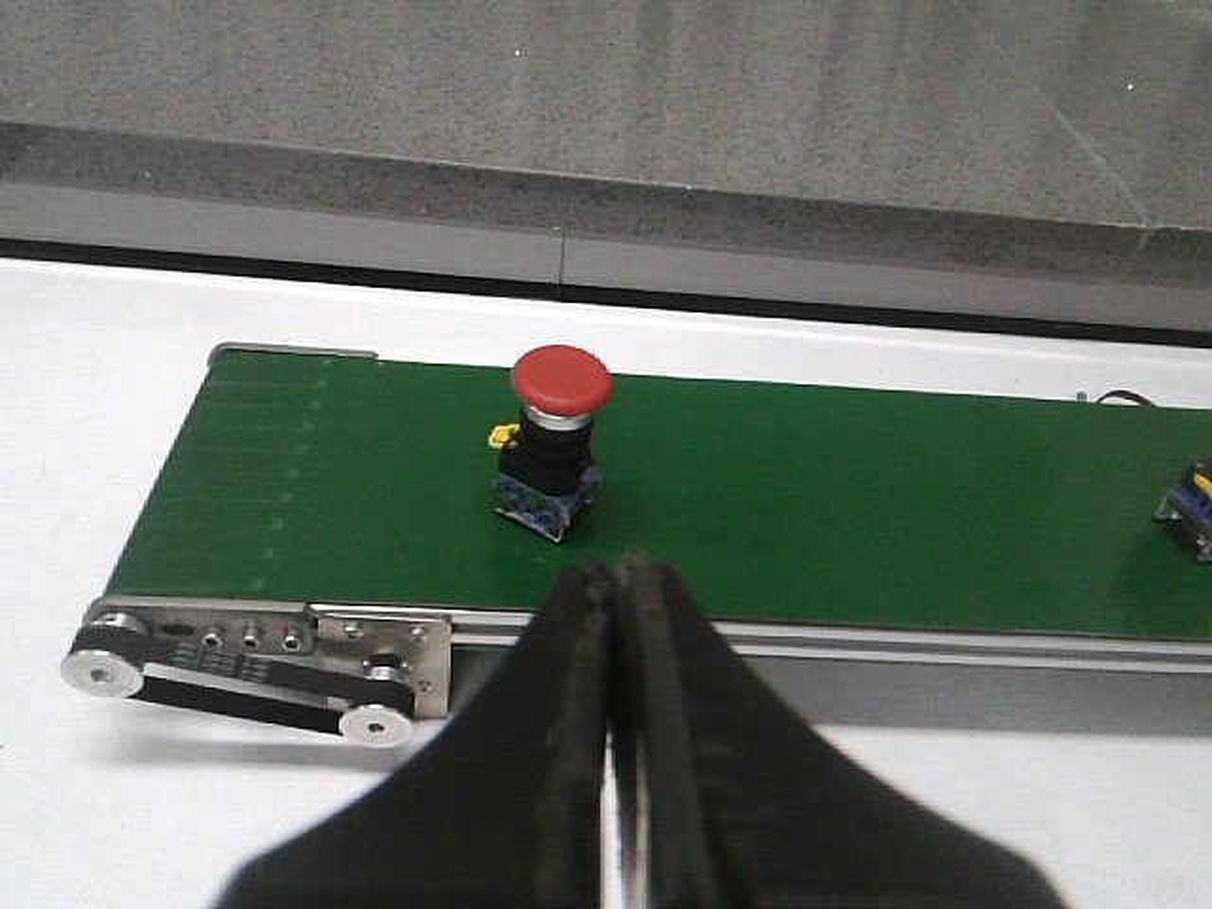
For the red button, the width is 0.037 metres.
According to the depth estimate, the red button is 0.344 metres from the camera.
